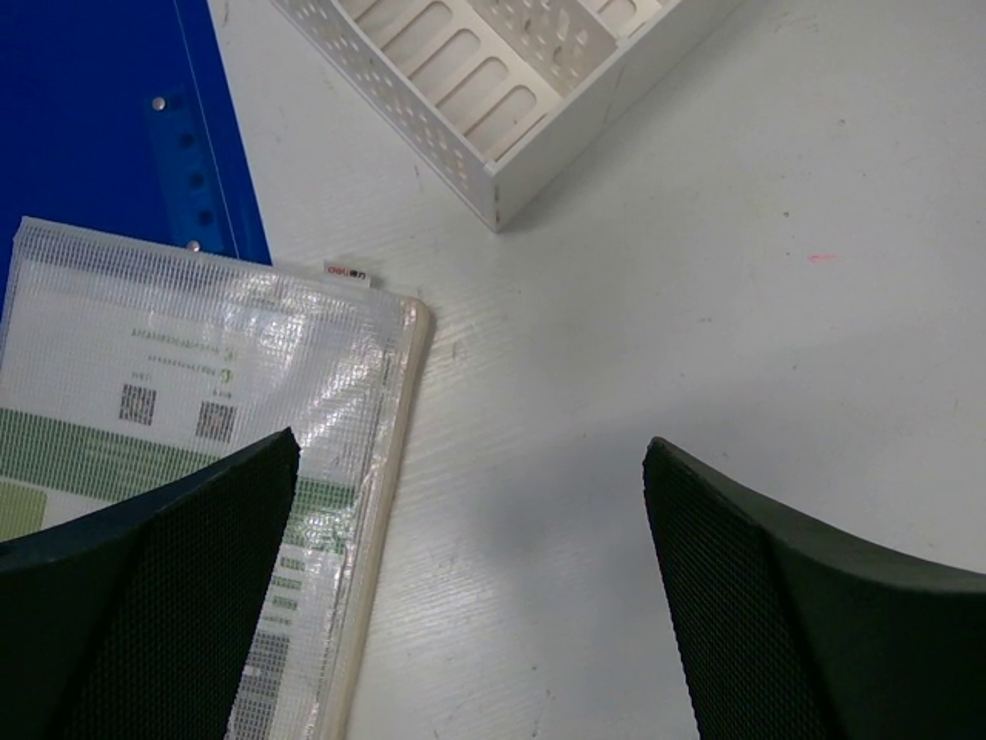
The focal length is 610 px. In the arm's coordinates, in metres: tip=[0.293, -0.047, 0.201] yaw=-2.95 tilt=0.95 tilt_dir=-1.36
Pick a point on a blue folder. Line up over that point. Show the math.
Blue folder: at (120, 142)
Where the gripper would land: (492, 430)
Gap right in the picture ≈ -0.214 m
Gap up in the picture ≈ 0.162 m
Picture right, in the arm's axes = (cos(yaw), sin(yaw)) = (cos(-2.95), sin(-2.95)) = (-0.982, -0.190)
Picture up, in the arm's axes = (-sin(yaw), cos(yaw)) = (0.190, -0.982)
Move = gap right · picture right + gap up · picture up = -0.214 · (-0.982, -0.190) + 0.162 · (0.190, -0.982) = (0.241, -0.118) m
Goal = tip + move = (0.293, -0.047) + (0.241, -0.118) = (0.534, -0.165) m
Length of the move = √(0.241² + (-0.118)²) = 0.268 m
Lined up to begin with (within 0.02 m)? 0.268 ≥ 0.02, so no
